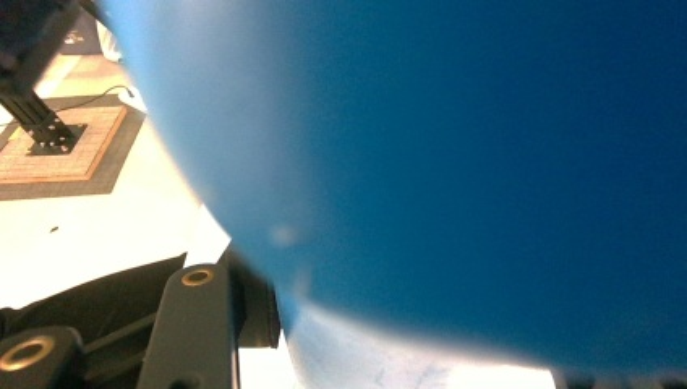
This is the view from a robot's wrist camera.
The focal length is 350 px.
- 3D dist the point at x=64, y=65 to the point at x=112, y=65: 0.28 meters
- estimated depth of the point at x=89, y=198: 1.26 meters
- the point at x=102, y=206 camera range: 1.24 meters
- camera range to the point at x=112, y=65: 1.83 meters
- the point at x=120, y=205 / the point at x=136, y=174 distance: 0.15 meters
- the point at x=23, y=195 depth from viewpoint: 1.27 meters
- depth of the point at x=136, y=174: 1.34 meters
